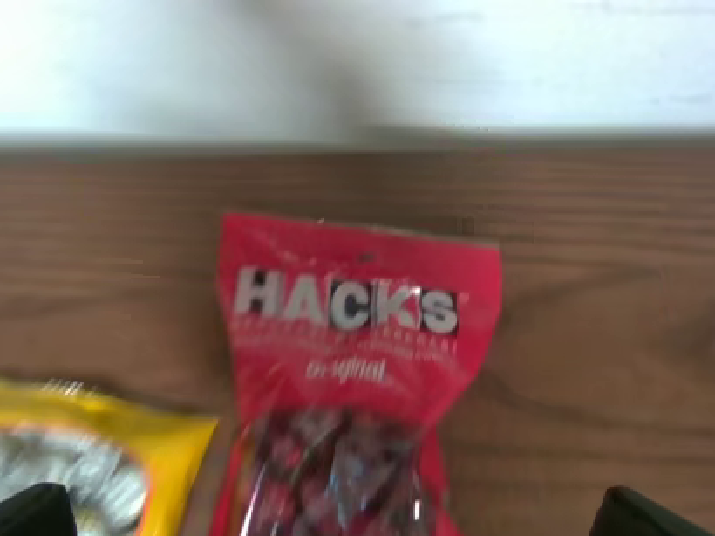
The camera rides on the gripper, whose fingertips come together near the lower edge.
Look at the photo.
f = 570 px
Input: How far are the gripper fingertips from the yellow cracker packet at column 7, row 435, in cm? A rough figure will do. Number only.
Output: 16
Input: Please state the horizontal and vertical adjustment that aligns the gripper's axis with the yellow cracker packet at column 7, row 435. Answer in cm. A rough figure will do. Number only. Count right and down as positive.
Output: [-11, 6]
